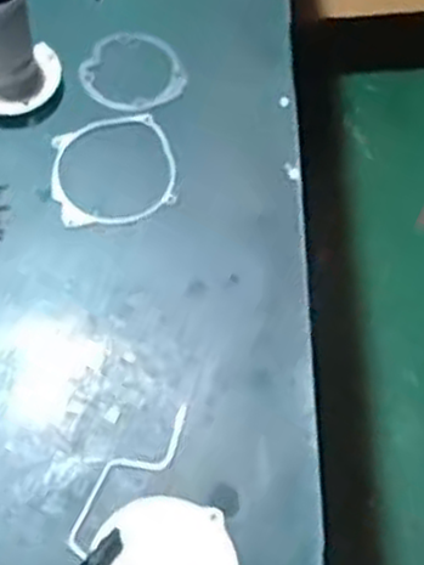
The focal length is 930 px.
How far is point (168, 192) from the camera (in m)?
0.864
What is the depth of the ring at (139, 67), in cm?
92.9
